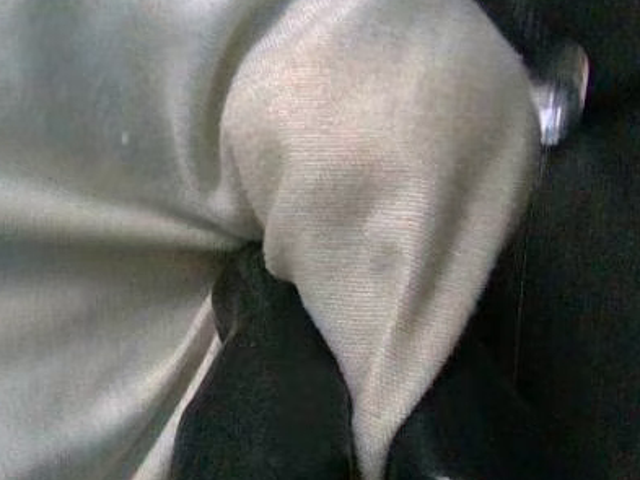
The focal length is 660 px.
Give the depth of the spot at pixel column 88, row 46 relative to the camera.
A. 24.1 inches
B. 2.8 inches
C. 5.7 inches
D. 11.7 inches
B

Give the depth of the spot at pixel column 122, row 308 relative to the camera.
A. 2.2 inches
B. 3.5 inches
B

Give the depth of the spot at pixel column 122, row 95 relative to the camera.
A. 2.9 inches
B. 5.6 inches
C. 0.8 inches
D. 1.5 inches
A

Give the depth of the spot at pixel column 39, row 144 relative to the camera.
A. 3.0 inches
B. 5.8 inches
A

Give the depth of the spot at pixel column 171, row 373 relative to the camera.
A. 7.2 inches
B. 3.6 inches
B

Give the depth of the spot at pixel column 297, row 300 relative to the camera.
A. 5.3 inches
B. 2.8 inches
B

